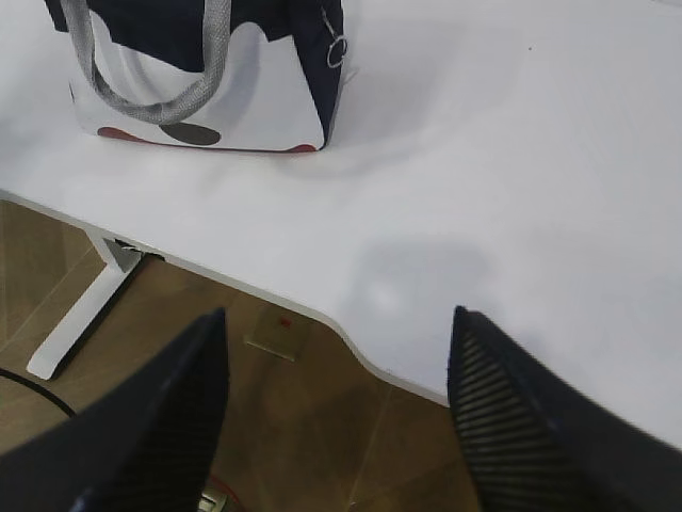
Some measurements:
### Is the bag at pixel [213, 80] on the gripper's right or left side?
Left

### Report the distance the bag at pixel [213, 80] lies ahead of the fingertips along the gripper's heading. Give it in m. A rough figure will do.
0.27 metres

